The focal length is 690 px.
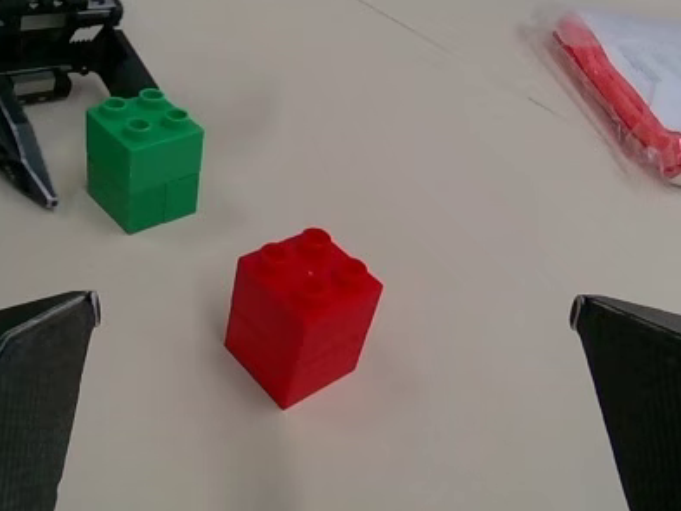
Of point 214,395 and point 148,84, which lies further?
point 148,84

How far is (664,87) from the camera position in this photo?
0.428 m

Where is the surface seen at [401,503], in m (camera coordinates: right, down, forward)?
(0.017, 0.068, 0.188)

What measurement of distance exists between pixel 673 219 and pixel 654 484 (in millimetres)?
296

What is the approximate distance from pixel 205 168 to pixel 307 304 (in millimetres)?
125

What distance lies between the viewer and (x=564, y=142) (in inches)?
15.07

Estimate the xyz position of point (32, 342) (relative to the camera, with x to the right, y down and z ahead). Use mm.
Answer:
(-35, 10, 76)

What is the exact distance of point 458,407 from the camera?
0.719ft

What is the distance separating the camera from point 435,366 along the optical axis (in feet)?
0.759

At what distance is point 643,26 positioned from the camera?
0.512 metres

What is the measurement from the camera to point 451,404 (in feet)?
0.721

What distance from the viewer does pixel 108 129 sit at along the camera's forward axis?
0.230m

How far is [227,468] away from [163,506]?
0.80 inches

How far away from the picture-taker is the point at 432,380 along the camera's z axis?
0.742 ft

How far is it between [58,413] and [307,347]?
0.108m

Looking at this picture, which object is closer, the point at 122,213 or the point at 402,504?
the point at 402,504

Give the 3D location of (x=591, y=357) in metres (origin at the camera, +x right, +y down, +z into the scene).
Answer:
(0.035, 0.014, 0.099)

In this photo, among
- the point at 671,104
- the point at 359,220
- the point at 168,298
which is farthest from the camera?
the point at 671,104

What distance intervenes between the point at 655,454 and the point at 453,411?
0.138m

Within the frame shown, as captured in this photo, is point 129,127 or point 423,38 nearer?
point 129,127

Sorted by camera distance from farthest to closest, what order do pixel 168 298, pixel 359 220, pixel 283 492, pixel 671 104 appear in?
pixel 671 104 → pixel 359 220 → pixel 168 298 → pixel 283 492

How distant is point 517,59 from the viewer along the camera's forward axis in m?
0.465

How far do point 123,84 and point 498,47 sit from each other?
0.282 m
